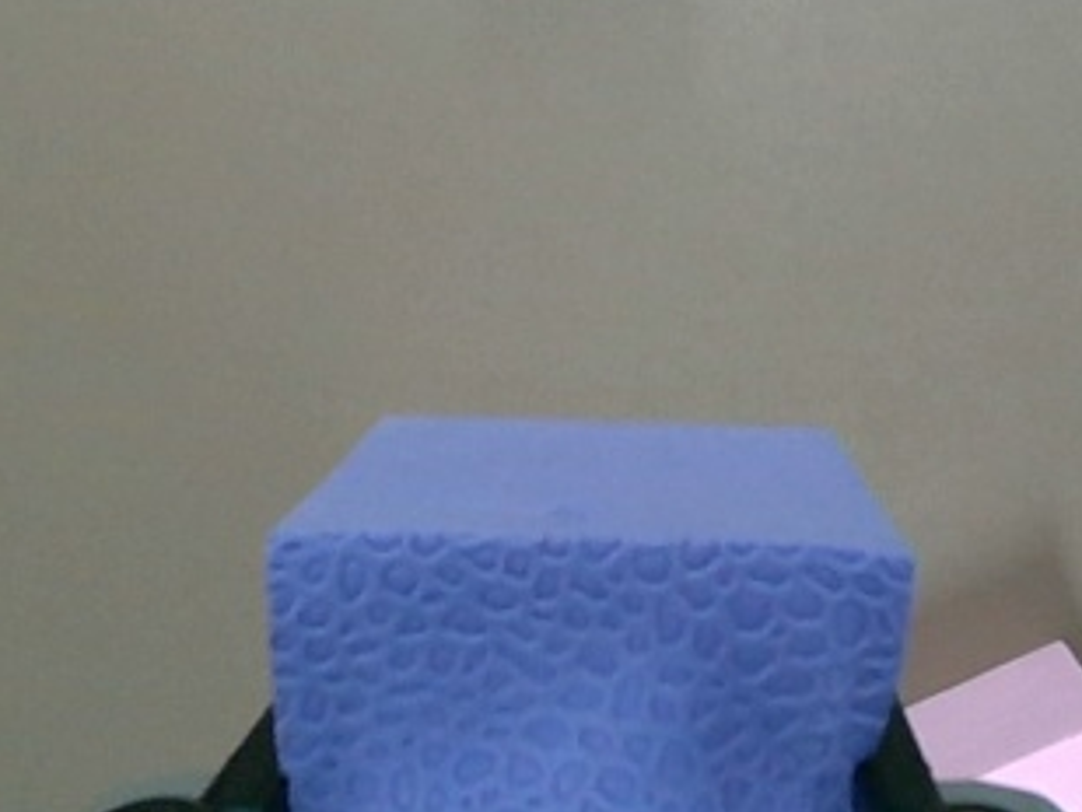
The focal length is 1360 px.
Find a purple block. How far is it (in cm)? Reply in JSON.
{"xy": [586, 659], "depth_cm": 12.6}
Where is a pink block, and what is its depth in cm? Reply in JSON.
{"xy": [1031, 722], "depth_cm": 36.0}
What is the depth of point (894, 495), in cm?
40.1
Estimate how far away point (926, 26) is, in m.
0.39
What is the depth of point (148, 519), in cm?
40.8
